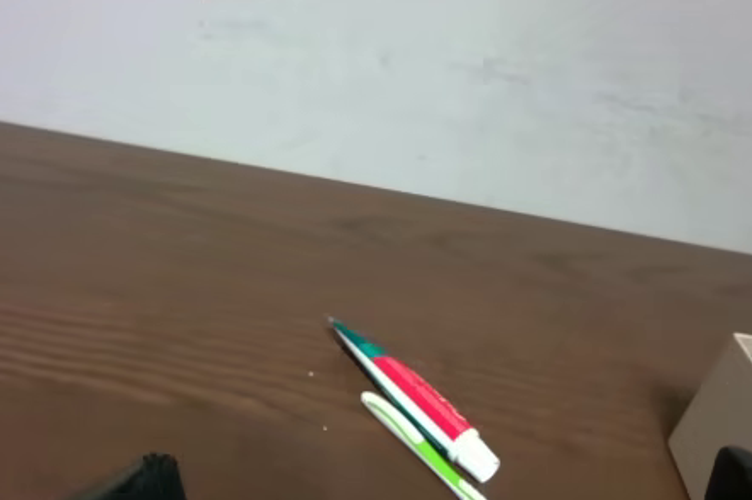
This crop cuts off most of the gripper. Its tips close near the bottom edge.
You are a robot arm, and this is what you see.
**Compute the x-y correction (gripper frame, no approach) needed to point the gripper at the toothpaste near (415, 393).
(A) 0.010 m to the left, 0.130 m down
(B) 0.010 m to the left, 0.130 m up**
A

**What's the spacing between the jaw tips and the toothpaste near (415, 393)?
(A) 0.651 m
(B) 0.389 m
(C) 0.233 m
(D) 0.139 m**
C

